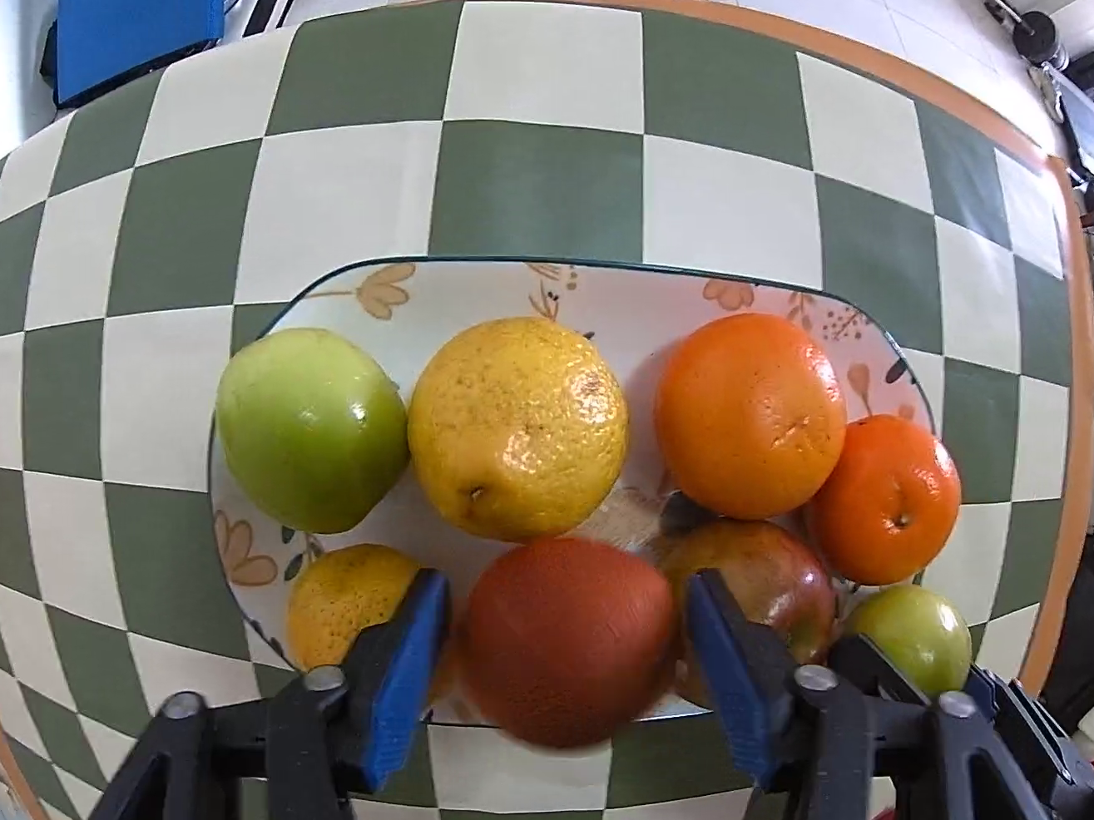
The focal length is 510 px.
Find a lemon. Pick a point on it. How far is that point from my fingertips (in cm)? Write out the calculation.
Where the fingertips would meet: at (563, 576), depth ≈ 13.1 cm
Lemon: at (517, 413), depth ≈ 11.5 cm
Forward = object depth - fingertip depth = 11.5 - 13.1 = -1.6 cm
Right of the fingertips ≈ -1.1 cm
Down from the fingertips ≈ -4.2 cm
Distance = sqrt(forward^2 + right^2 + down^2) = sqrt((-1.6)^2 + (-1.1)^2 + (-4.2)^2) = 4.6 cm
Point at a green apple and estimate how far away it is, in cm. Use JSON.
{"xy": [309, 413], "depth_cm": 11.8}
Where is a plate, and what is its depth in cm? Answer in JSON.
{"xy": [396, 308], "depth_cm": 15.7}
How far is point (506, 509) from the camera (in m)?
0.115
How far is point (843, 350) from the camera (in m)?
0.174
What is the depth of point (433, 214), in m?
0.173
